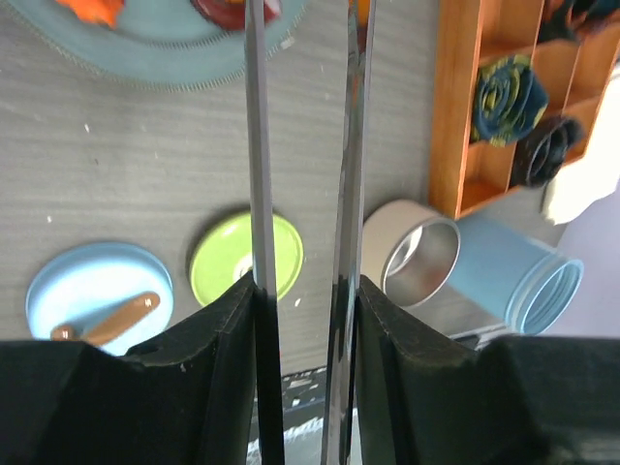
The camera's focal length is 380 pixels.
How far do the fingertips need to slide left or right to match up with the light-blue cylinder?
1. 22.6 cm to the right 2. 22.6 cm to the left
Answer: 1
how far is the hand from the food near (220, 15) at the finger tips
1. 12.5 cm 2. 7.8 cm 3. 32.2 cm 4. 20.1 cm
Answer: 4
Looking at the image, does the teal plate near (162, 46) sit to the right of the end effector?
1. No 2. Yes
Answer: 1
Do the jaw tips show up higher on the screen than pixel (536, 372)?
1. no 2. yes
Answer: 2
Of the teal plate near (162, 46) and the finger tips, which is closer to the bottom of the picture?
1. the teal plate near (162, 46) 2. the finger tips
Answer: 2
